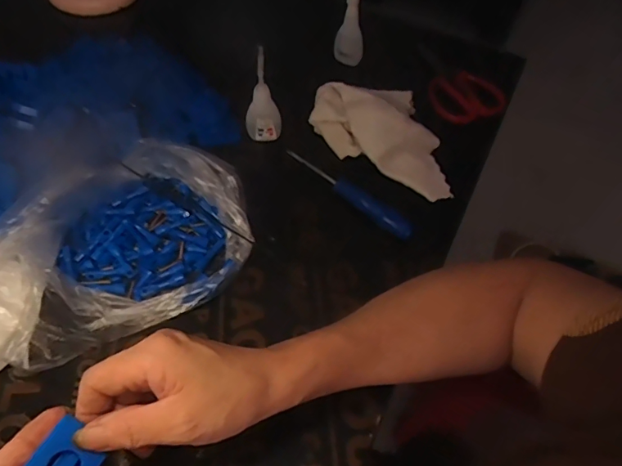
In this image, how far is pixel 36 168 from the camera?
1.517ft

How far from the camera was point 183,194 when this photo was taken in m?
0.440

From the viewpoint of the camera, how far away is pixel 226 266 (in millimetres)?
402

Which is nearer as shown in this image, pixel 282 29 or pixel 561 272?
pixel 561 272

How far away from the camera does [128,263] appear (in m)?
0.408

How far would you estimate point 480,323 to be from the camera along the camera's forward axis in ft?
1.096

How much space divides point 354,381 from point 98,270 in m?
0.235

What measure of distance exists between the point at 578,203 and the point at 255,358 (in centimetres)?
89.9

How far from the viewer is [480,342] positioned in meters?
0.337

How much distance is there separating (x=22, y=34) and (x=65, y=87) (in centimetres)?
19.2

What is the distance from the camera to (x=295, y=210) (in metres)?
0.456

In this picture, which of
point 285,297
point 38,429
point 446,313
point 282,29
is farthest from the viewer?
point 282,29

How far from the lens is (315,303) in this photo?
15.90 inches

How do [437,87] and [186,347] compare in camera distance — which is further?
[437,87]

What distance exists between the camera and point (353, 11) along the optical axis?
532 millimetres

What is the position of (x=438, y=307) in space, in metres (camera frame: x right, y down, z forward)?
(0.089, 0.053, 0.336)

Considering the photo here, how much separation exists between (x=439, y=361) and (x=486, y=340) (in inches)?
1.45

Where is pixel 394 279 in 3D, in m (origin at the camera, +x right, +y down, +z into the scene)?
(0.072, 0.040, 0.416)

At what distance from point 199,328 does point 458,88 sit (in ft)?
1.285

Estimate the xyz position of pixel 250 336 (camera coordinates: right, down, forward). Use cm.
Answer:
(-4.9, 8.3, 38.4)

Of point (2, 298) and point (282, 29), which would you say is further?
point (282, 29)

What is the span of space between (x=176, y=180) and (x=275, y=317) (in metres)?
0.158

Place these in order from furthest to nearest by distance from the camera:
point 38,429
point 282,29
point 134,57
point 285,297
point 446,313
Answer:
point 282,29 → point 134,57 → point 285,297 → point 446,313 → point 38,429
